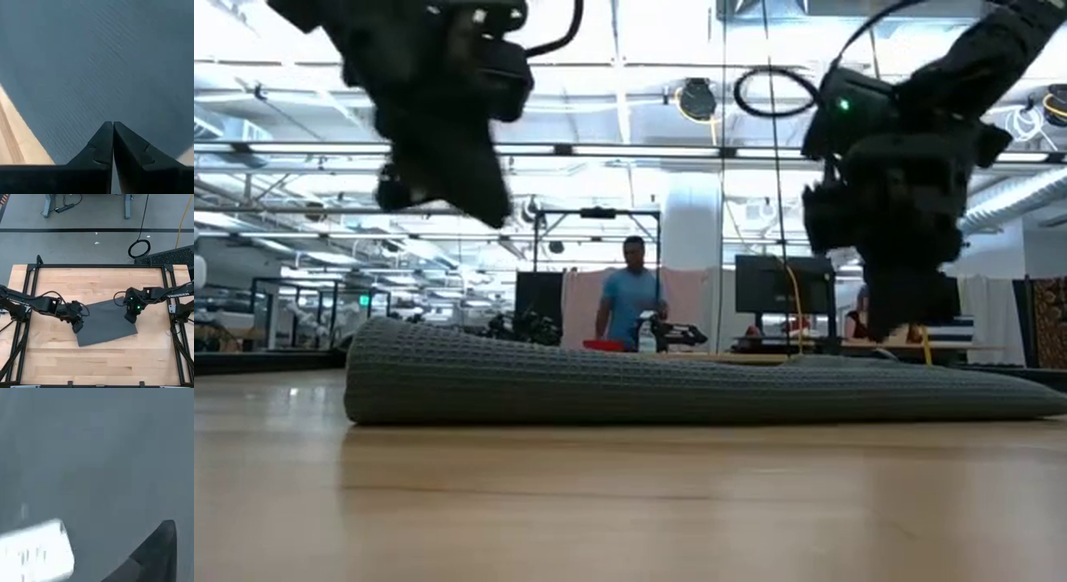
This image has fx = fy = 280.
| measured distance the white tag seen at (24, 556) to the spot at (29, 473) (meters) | 0.06 |
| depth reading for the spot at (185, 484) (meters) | 0.22 |
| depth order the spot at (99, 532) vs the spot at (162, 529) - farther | spot at (99, 532) |
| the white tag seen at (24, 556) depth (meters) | 0.20 |
